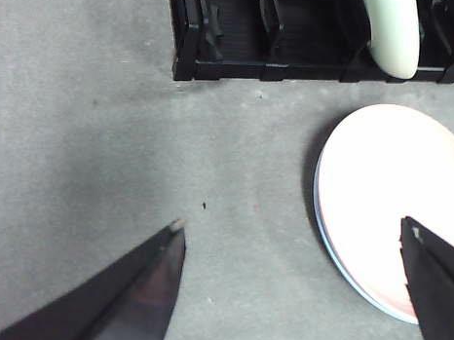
[request] How far ahead along the tool axis is the pink plate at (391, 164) from the TCP? (in cm) Answer in JSON.
[reply] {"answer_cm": 30.3}
[request] Find the left/right offset of the pink plate relative to the tips of the gripper. (in cm) Answer in JSON. Use signs: + is right.
[reply] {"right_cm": 9.8}
